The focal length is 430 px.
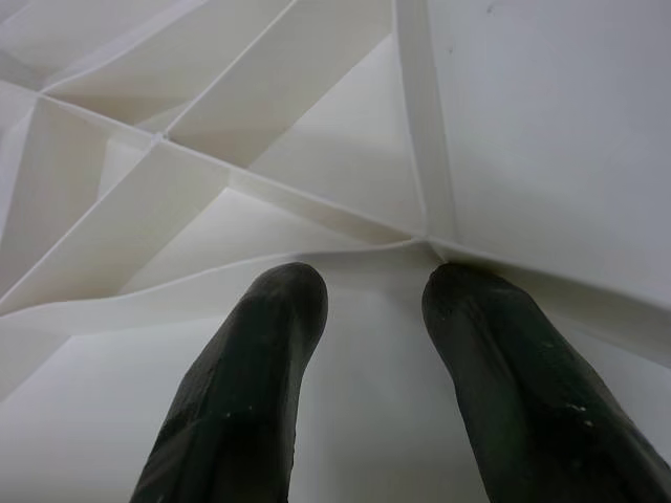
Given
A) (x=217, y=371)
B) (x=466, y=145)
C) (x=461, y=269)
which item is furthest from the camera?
(x=466, y=145)

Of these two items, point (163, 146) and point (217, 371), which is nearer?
point (217, 371)

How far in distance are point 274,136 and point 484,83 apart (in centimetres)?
7.2

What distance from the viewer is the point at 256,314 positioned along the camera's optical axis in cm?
7.1

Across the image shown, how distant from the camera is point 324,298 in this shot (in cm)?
9.9

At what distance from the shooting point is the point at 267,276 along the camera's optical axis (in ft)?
0.30

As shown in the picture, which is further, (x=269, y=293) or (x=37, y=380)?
(x=37, y=380)

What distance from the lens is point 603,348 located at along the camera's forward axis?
9.1 centimetres

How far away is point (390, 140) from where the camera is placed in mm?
135

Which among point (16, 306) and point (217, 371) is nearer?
point (217, 371)

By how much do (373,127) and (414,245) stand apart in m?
0.06

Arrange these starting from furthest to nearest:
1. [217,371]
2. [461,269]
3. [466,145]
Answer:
1. [466,145]
2. [461,269]
3. [217,371]

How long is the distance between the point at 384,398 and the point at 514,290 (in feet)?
0.12

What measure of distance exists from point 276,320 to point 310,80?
0.352ft

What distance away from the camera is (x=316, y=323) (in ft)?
0.31

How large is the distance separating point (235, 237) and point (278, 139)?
0.04 metres

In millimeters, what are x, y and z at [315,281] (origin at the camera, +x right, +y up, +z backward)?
(-5, -7, -96)

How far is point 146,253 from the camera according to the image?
152mm

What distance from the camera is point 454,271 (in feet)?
0.29

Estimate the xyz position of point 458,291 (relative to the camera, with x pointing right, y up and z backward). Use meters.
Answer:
(0.022, -0.008, -0.079)

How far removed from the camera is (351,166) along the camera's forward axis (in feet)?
0.45

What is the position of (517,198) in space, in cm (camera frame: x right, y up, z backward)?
(4.7, 1.3, -11.1)

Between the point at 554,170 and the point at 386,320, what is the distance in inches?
2.22
